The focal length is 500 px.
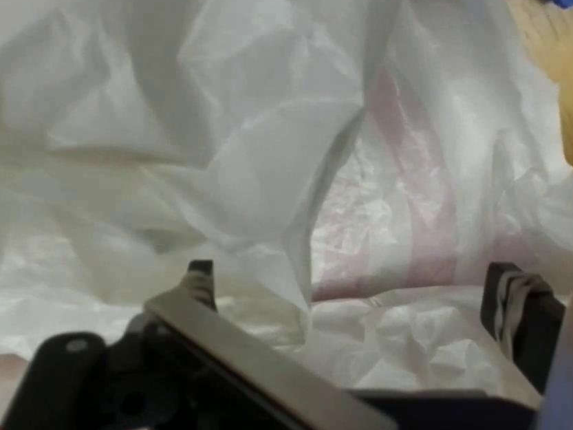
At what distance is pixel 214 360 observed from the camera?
0.09m

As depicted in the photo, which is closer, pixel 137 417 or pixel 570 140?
pixel 137 417

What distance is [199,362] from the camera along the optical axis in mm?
98

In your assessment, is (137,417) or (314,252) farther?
(314,252)

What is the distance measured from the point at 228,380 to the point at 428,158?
16.8 cm

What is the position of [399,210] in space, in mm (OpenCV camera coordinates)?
(54, -2, 245)

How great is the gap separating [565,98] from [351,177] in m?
0.10

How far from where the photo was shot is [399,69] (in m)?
0.21

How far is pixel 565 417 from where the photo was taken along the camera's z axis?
79mm

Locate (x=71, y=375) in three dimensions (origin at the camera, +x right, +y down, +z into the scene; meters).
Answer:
(-0.040, 0.030, 0.091)

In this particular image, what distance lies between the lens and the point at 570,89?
224 millimetres

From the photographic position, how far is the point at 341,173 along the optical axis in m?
0.24

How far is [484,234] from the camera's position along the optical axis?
0.23 meters

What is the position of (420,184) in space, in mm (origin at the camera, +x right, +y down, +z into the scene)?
(62, -14, 237)

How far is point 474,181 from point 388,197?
0.04 m

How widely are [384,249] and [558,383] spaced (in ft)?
0.54

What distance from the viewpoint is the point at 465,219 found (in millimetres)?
238

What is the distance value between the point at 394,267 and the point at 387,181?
0.04 metres

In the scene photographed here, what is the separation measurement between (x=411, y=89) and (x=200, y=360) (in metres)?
0.16

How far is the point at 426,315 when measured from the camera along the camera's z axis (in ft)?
0.82
